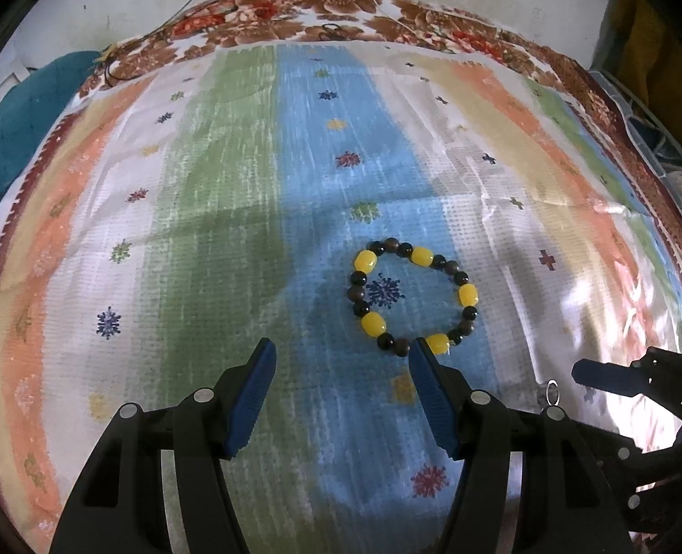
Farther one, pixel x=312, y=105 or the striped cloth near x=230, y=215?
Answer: pixel x=312, y=105
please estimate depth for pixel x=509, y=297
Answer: Somewhere near 164 millimetres.
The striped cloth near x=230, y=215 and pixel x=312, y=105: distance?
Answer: approx 158 millimetres
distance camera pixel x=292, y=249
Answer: Roughly 172 millimetres.
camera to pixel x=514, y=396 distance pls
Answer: Maybe 136 millimetres.
